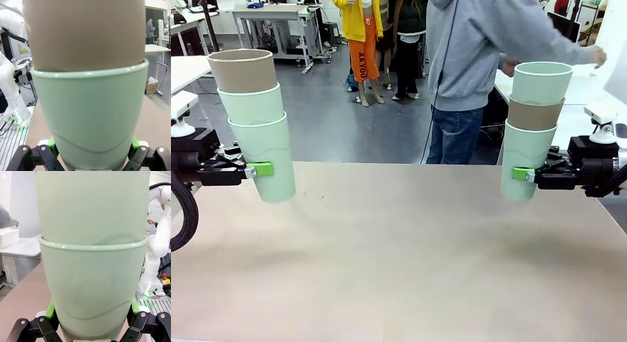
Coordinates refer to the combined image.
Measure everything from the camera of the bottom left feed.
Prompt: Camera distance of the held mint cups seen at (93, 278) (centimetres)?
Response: 6.8 centimetres, roughly.

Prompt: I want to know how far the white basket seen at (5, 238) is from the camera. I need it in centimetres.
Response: It's about 119.7 centimetres away.

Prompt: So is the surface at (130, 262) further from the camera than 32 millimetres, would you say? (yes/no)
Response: Yes

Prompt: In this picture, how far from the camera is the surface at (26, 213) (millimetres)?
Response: The depth is 2192 millimetres.

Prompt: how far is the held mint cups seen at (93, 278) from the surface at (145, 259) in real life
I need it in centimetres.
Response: Straight line: 83.4 centimetres.

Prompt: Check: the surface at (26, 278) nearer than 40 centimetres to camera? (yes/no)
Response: No

